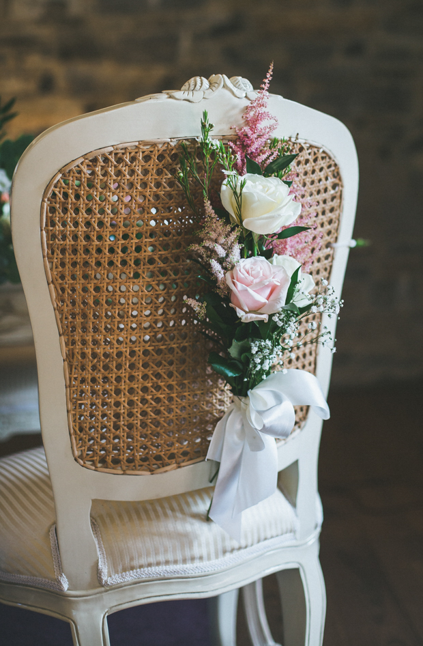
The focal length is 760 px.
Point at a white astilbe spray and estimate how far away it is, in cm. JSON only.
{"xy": [217, 247], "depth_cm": 76.6}
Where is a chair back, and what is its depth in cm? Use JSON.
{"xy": [138, 296], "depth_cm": 80.2}
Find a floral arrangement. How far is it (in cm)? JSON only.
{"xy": [255, 298], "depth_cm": 76.1}
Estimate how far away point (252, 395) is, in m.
0.836
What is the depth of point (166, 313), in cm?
82.0
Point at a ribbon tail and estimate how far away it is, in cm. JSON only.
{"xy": [229, 478], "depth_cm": 85.9}
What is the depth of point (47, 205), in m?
0.749
